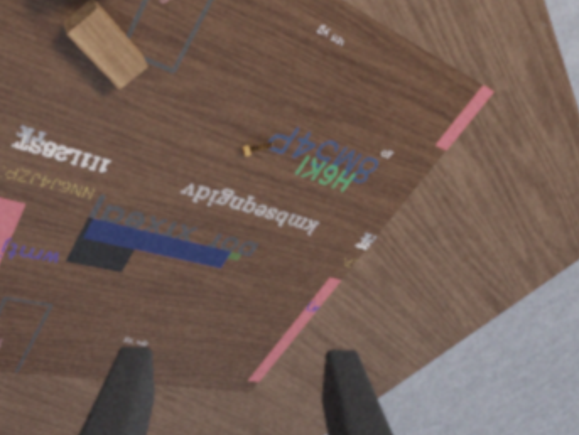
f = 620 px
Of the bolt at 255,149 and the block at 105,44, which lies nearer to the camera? The block.
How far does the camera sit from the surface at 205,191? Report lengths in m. 0.410 meters.
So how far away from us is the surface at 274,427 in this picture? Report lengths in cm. 64.3 centimeters.
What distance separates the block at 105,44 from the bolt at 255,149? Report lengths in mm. 121 millimeters.
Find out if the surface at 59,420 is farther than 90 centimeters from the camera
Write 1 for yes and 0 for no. 0
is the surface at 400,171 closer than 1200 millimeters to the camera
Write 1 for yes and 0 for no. 1
